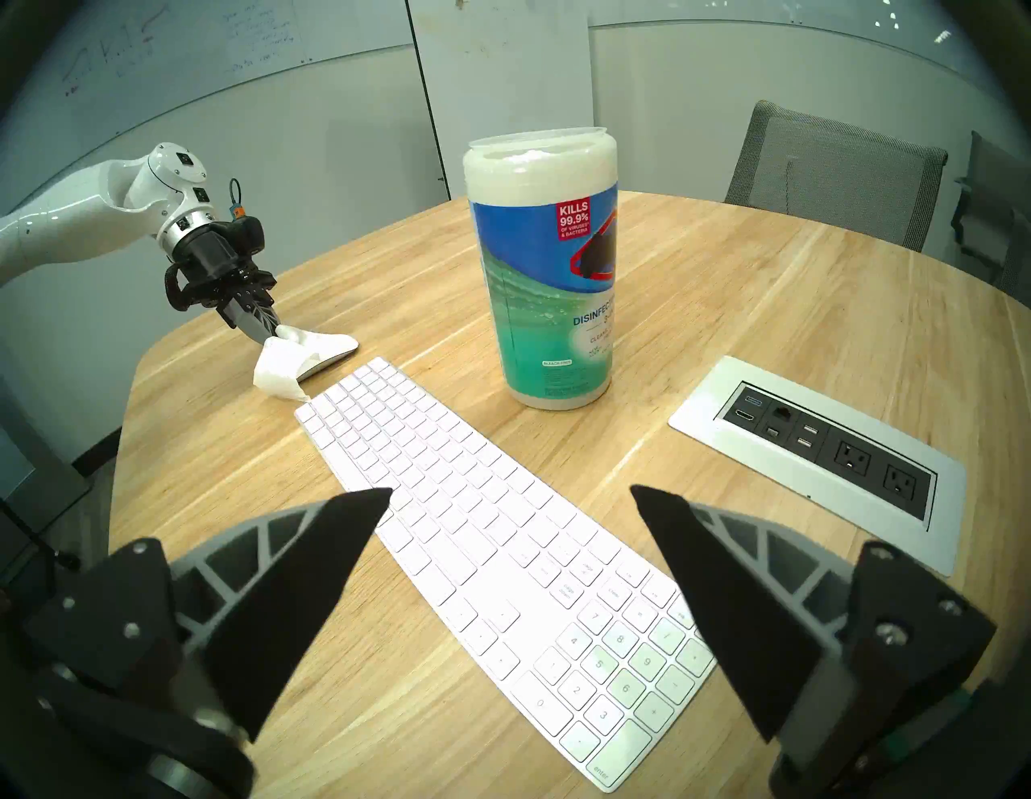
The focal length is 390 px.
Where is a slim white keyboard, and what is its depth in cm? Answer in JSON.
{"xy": [574, 625], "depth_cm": 21.8}
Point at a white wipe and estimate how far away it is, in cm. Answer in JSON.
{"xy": [291, 356], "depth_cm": 43.1}
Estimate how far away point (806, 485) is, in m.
0.266
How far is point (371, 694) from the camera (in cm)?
20.6
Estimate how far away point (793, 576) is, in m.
0.065
